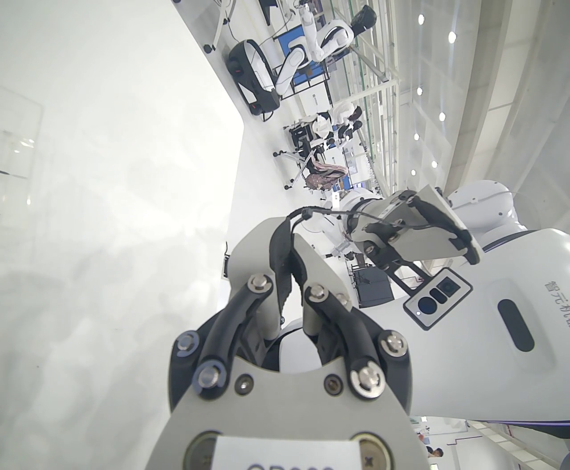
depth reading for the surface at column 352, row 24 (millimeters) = 1886
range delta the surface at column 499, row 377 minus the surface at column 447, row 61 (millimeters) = -3415
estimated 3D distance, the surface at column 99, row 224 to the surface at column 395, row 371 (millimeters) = 251
